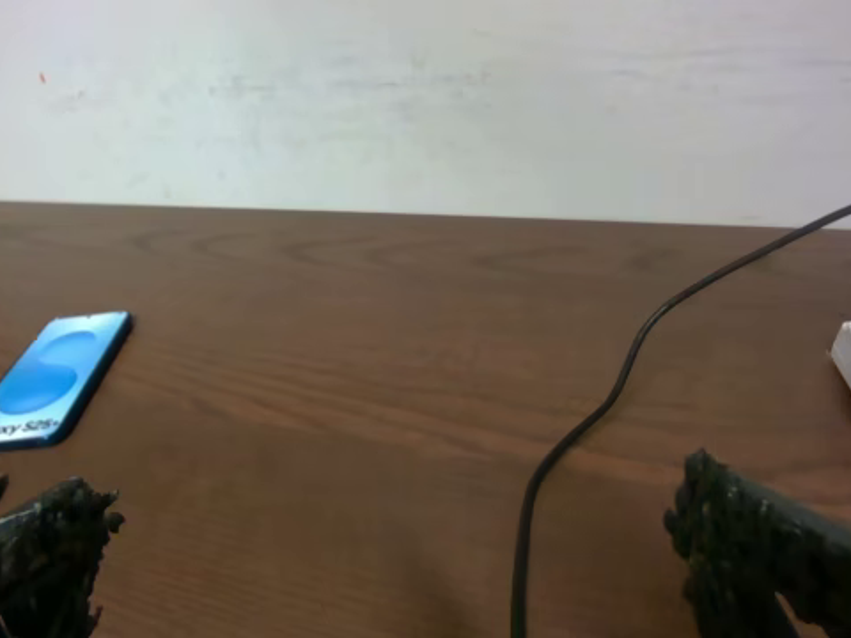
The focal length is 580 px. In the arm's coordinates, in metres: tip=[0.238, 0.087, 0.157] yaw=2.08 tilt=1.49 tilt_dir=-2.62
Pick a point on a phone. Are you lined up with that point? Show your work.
Phone: at (29, 413)
Where the gripper would land if lowered straight down: below the image
Offset right in the image ≈ -0.249 m
Offset up in the image ≈ 0.237 m
Image right, in the arm's axes = (cos(yaw), sin(yaw)) = (cos(2.08), sin(2.08)) = (-0.487, 0.873)
Image up, in the arm's axes = (-sin(yaw), cos(yaw)) = (-0.873, -0.487)
Move = offset right × image right + offset up × image up = -0.249 × (-0.487, 0.873) + 0.237 × (-0.873, -0.487) = (-0.086, -0.333) m
New position = tip + move = (0.238, 0.087) + (-0.086, -0.333) = (0.152, -0.246) m
Distance to move = √((-0.086)² + (-0.333)²) = 0.344 m
Lined up (within 0.02 m)? 0.344 ≥ 0.02, so no
